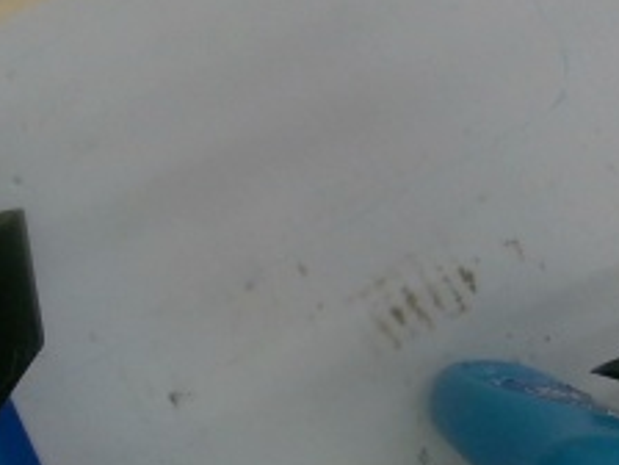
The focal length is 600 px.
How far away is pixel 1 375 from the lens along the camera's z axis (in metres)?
0.08

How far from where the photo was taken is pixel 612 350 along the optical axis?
35.3 cm

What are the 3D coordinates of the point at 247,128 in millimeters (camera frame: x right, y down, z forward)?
(-37, -61, 348)

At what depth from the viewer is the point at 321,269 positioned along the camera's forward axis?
347mm

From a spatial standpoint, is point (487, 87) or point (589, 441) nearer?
point (589, 441)

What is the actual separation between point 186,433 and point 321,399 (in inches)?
3.09

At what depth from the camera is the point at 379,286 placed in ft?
1.14

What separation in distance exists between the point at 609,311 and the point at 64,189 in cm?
32.1

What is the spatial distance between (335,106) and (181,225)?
114mm

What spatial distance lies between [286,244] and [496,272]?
0.398 feet

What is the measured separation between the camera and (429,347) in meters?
0.35

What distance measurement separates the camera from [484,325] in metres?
0.35

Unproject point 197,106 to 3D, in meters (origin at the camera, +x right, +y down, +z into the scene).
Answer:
(-0.066, -0.074, 0.347)

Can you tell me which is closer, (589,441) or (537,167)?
(589,441)

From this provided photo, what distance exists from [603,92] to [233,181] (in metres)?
0.22

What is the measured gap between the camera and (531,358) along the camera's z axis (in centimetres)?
35.1

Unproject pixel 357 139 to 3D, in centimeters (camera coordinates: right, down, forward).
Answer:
(2.8, -5.4, 35.1)

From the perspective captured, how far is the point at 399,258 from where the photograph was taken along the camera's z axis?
0.35 metres

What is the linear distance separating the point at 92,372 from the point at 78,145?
131 millimetres

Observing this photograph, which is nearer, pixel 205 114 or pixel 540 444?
pixel 540 444

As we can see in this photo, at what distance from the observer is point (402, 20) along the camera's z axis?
1.168 ft
